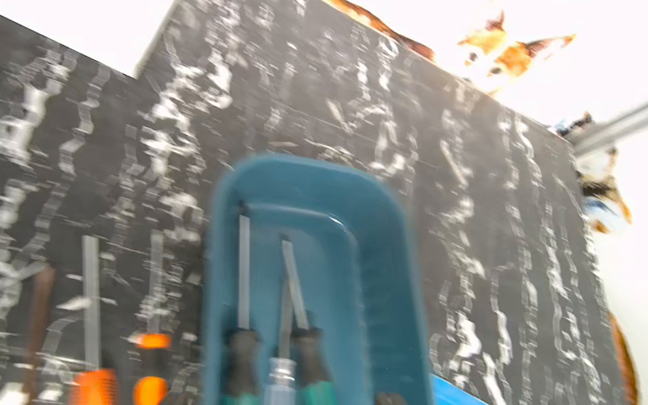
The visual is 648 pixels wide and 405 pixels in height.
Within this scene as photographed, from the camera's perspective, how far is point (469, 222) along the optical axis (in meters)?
0.430

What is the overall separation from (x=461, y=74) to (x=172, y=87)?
0.455 m

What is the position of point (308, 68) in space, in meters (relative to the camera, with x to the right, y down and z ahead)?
(-0.021, -0.141, 0.391)

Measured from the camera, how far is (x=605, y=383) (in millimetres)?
447

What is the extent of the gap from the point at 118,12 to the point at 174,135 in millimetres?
113

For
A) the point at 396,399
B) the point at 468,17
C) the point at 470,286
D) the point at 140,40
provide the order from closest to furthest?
the point at 396,399
the point at 140,40
the point at 470,286
the point at 468,17

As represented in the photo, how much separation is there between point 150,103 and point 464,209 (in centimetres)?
36.2

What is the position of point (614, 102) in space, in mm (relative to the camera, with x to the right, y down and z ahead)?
(448, -144, 599)

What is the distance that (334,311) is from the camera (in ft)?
0.985

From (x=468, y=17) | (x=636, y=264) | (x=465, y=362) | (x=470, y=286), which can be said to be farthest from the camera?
(x=636, y=264)

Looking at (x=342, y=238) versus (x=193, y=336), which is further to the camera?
(x=342, y=238)

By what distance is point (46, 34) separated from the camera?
266 mm

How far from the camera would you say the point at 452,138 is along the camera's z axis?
47.0 cm

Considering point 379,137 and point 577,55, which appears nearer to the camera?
point 379,137

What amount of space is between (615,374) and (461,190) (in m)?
0.291

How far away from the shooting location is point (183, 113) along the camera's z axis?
30.2cm

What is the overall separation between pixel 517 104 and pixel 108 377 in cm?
67.0

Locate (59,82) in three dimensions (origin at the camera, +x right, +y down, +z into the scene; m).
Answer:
(-0.217, -0.092, 0.259)

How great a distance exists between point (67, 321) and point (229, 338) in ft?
0.362

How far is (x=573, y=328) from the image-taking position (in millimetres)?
453

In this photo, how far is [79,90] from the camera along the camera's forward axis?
0.870ft

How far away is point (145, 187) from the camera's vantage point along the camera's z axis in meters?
0.263
